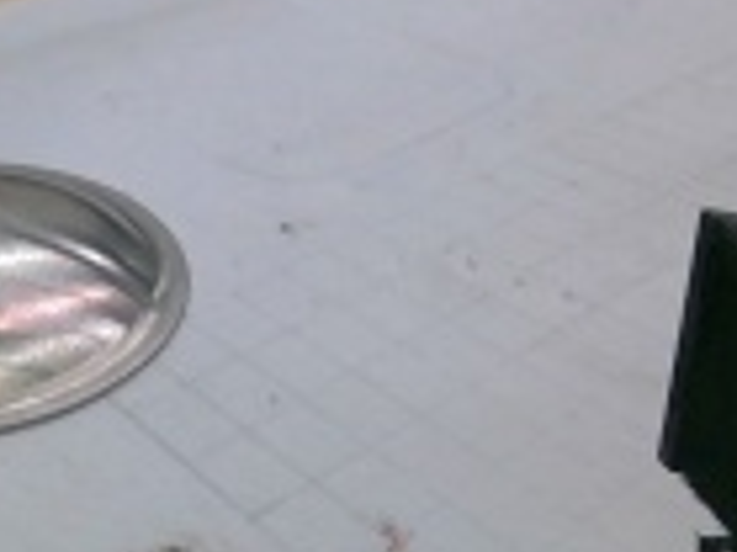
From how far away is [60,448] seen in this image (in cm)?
28.2

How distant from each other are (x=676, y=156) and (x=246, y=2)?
21.8 cm

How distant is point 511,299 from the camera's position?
0.362 metres

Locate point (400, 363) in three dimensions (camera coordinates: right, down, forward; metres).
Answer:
(0.007, 0.024, 0.328)

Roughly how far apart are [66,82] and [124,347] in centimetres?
19.2

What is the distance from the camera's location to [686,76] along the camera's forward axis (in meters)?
0.518

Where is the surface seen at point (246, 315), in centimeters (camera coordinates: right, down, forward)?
(-3.6, 1.2, 33.9)

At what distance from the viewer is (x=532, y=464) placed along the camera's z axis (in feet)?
0.986

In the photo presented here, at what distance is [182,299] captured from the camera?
34.0 centimetres

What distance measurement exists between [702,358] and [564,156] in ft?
1.140

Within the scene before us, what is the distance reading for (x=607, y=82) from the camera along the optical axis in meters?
0.508

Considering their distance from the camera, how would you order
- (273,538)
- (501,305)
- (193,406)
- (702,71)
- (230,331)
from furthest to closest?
(702,71)
(501,305)
(230,331)
(193,406)
(273,538)

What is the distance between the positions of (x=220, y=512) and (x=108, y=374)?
0.187ft

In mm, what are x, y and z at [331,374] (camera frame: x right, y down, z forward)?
(-11, 27, 322)

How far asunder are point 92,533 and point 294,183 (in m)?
0.180

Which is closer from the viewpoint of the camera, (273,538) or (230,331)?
(273,538)

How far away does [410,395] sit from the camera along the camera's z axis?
317 millimetres

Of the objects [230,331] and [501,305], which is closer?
[230,331]

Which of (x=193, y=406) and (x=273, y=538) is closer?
(x=273, y=538)

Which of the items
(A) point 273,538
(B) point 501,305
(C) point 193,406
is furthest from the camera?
(B) point 501,305

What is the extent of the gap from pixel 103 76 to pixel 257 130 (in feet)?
0.262

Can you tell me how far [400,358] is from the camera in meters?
0.330

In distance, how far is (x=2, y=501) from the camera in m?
0.264
